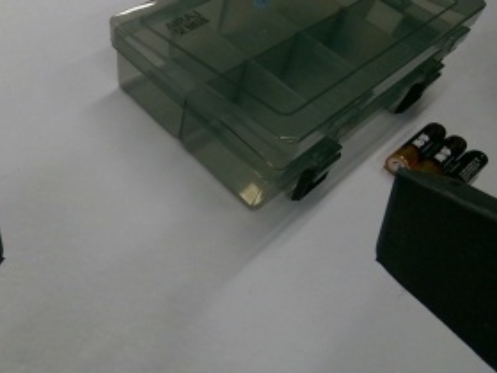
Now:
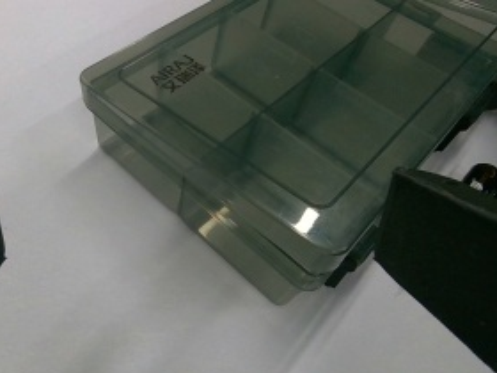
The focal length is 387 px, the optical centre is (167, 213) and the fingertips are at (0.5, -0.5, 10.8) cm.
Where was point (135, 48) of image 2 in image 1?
[156, 6]
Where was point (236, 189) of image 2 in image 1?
[227, 104]
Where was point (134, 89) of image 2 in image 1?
[152, 31]
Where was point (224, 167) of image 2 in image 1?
[218, 89]
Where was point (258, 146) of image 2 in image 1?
[247, 83]
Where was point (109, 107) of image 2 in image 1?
[131, 44]
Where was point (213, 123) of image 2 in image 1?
[214, 60]
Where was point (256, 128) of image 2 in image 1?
[247, 70]
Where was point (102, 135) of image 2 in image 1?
[122, 75]
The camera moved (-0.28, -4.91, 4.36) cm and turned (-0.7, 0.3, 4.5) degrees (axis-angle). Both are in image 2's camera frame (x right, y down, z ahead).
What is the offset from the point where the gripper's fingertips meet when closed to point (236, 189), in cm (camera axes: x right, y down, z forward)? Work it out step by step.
Match in image 1: (227, 104)
Lens distortion: small
Without the rotation = (227, 104) rotated by (0.7, -0.3, -4.5) degrees = (216, 95)
Parallax in y = 95 - 189 = -94 px
Pixels from centre = 95 - 213 = -118 px
Depth = (focal length * move down - pixels from centre * move ahead) / parallax = (387 * (-4.91) - (-118) * 4.36) / (-94) = (-1900.17 - (-514.48)) / (-94) = -1385.69 / (-94) = 14.7 cm
Right of the camera = (x - centre x) * depth / focal length = (236 - 167) * 14.7 / 387 = 2.6 cm
Down from the camera = (y - centre y) * depth / focal length = (189 - 213) * 14.7 / 387 = -0.9 cm
From the fingertips = (right, down, depth) - fingertips = (2.6, -0.9, 14.7) - (0.5, -0.5, 10.8) = (2.1, -0.4, 3.9) cm
Would the fingertips close on that exact spot? no
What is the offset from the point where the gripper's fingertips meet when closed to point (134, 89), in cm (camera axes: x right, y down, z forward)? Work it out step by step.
Match in image 1: (152, 31)
Lens distortion: small
Without the rotation = (152, 31) rotated by (0.7, -0.3, -4.5) degrees = (135, 27)
Parallax in y = 27 - 89 = -62 px
Pixels from centre = 27 - 213 = -186 px
Depth = (focal length * move down - pixels from centre * move ahead) / parallax = (387 * (-4.91) - (-186) * 4.36) / (-62) = (-1900.17 - (-810.96)) / (-62) = -1089.21 / (-62) = 17.6 cm
Right of the camera = (x - centre x) * depth / focal length = (134 - 167) * 17.6 / 387 = -1.5 cm
Down from the camera = (y - centre y) * depth / focal length = (89 - 213) * 17.6 / 387 = -5.6 cm
From the fingertips = (right, down, depth) - fingertips = (-1.5, -5.6, 17.6) - (0.5, -0.5, 10.8) = (-2.0, -5.1, 6.8) cm
Would the fingertips close on that exact spot? no
